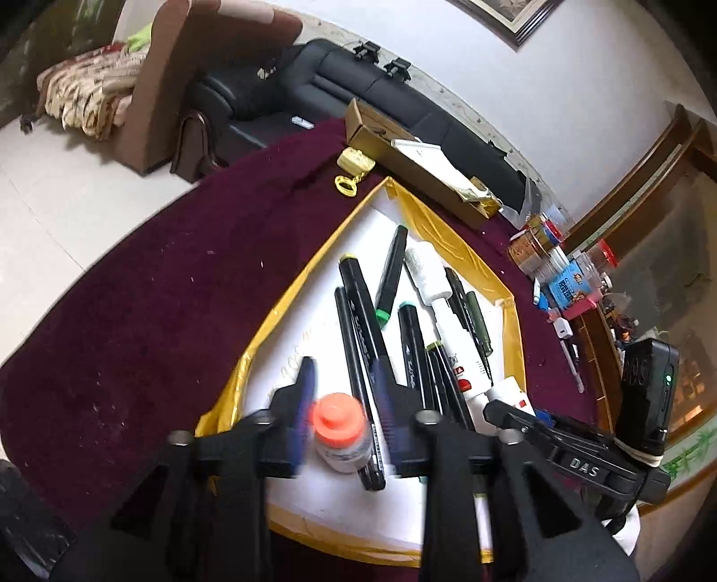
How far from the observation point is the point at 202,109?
0.877m

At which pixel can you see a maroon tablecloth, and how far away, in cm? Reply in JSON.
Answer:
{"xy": [157, 323], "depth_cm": 12.3}

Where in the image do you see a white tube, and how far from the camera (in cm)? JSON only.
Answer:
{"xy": [430, 273], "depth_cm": 24.7}

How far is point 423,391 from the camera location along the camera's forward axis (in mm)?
181

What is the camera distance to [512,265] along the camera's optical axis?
20.96 inches

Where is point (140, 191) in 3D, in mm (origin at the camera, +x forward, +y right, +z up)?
(948, -935, 473)

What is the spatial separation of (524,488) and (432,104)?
1703mm

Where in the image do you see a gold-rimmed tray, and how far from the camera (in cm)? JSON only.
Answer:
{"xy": [511, 331], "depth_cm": 28.2}

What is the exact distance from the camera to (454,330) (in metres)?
0.228

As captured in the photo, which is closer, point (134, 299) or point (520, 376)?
point (134, 299)

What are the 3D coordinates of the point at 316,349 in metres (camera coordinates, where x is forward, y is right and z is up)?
(0.171, -0.018, -0.034)

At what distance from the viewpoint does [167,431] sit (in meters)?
0.098

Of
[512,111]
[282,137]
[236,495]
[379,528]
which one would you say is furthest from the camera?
[512,111]

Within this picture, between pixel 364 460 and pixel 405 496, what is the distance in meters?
0.053

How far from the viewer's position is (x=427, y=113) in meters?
1.230

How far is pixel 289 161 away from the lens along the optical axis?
0.271 metres

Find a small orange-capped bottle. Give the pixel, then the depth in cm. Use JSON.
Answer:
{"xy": [343, 431], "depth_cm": 9.4}

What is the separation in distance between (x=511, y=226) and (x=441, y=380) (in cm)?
71.2

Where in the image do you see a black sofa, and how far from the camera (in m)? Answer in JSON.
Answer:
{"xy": [340, 84], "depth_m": 1.174}

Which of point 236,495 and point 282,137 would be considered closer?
point 236,495

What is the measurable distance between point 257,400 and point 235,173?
0.194 m

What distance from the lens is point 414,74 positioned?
1231mm
